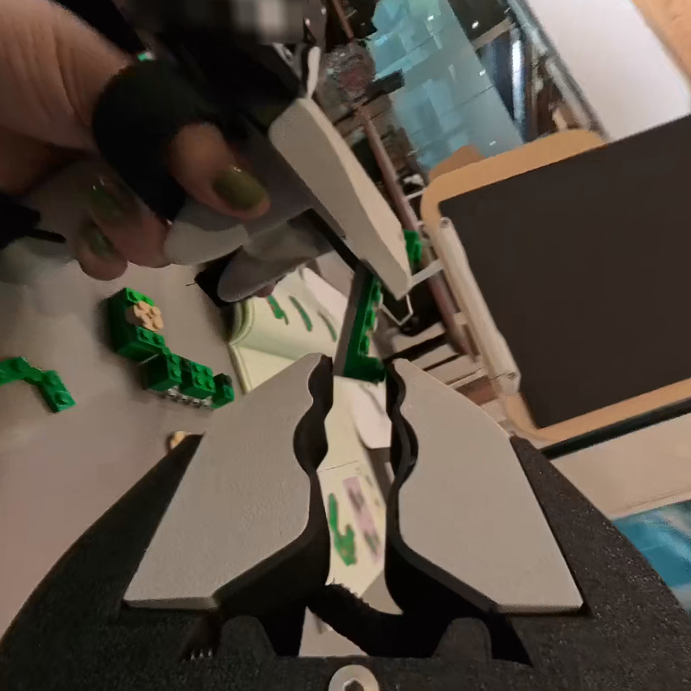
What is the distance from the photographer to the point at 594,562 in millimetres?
63

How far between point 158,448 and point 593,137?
1.937ft

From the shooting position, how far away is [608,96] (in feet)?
12.819

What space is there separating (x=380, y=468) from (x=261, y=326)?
0.772 ft

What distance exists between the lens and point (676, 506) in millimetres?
3283

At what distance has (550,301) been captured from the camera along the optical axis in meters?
0.471

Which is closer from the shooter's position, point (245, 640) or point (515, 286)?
point (245, 640)

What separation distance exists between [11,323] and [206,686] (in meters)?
0.176

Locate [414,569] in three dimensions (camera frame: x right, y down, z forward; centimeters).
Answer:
(1.1, 3.6, 6.4)

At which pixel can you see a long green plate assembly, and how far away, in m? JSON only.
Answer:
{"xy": [364, 342], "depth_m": 0.134}

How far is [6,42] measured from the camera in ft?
0.400

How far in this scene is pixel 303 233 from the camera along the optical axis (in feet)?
0.556

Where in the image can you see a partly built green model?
(168,354)

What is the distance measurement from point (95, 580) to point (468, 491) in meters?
0.063

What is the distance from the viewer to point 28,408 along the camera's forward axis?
16.2 centimetres

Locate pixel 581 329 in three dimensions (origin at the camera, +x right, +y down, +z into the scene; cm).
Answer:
(25.3, -1.3, 45.7)

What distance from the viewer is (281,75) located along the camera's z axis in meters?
0.118

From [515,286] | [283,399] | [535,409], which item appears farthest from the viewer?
[515,286]
